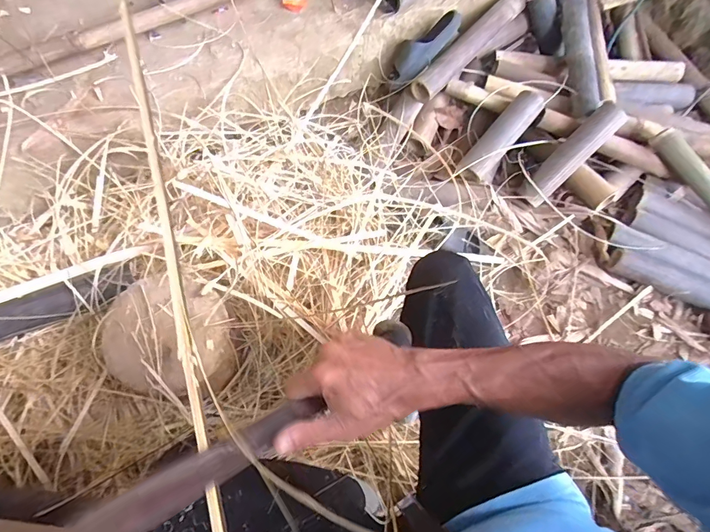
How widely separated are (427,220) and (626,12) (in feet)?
2.94

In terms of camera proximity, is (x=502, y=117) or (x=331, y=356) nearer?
(x=331, y=356)

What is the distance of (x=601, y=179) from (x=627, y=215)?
5.89 inches

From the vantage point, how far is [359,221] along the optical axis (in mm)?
1044

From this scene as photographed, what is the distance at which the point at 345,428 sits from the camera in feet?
1.16

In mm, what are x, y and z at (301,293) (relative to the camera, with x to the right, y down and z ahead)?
(-125, 65, 946)

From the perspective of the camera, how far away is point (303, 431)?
1.140 ft

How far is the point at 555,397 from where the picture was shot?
14.76 inches

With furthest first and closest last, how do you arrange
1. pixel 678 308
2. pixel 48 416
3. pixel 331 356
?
pixel 678 308 → pixel 48 416 → pixel 331 356

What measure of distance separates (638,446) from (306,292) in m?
0.72

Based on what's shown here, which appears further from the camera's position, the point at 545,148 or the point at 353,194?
the point at 545,148

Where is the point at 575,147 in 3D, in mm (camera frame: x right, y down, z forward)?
(621, -333, 1145)

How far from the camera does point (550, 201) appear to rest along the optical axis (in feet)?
3.77

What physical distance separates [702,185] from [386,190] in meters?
0.88

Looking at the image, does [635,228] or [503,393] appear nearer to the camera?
[503,393]

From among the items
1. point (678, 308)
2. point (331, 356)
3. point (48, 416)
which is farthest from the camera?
point (678, 308)

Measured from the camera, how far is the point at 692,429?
29.0cm

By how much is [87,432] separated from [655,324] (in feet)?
4.58

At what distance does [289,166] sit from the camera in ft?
3.46

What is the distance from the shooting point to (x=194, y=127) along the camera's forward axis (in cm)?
102.5

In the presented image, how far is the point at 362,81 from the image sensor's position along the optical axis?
46.98 inches

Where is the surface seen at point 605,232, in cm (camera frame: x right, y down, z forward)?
(69.9, -9.5, 113.2)

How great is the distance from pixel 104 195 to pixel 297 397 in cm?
89.1
